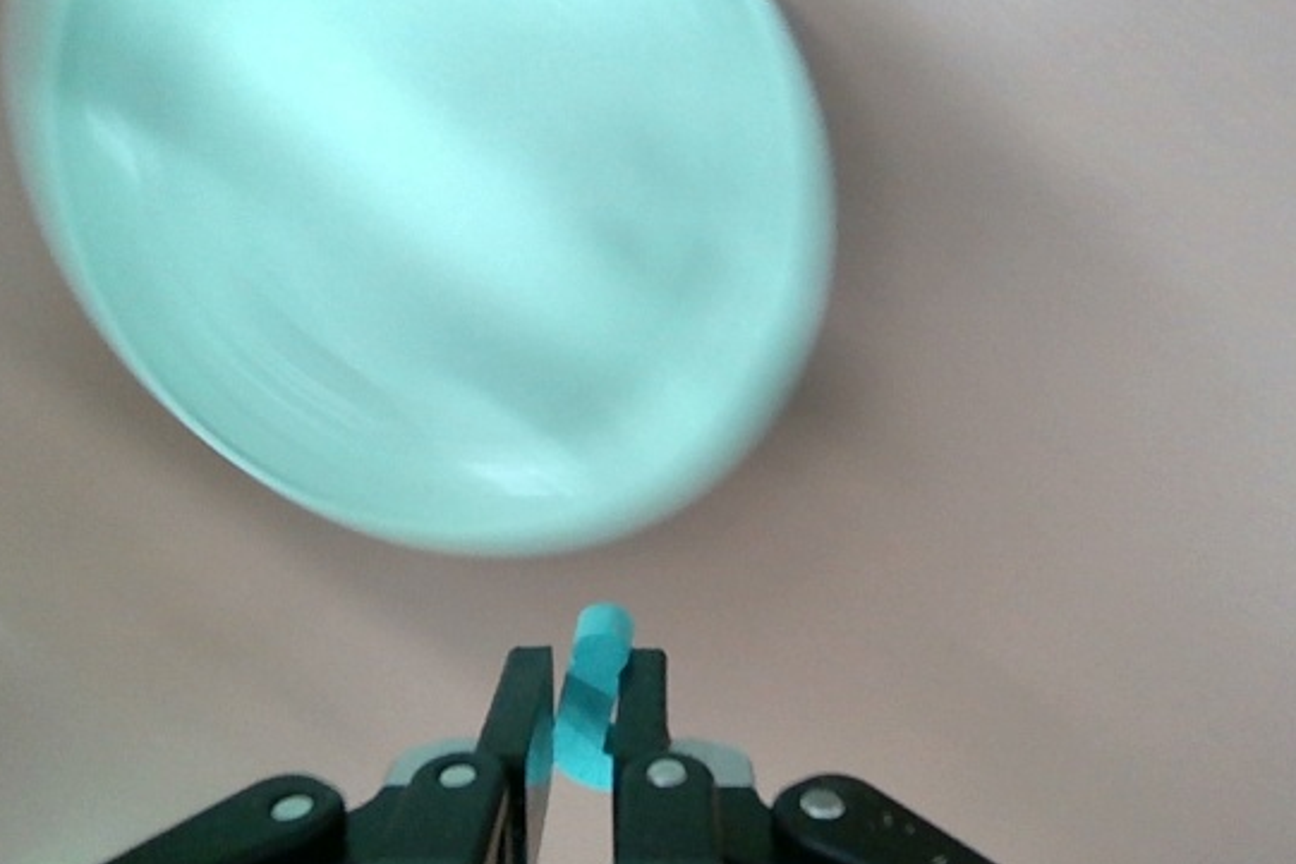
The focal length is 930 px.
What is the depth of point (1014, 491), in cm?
26.5
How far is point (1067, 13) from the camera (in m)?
0.21
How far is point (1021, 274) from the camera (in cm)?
23.7
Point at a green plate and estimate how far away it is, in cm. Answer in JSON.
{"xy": [228, 80], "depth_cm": 24.0}
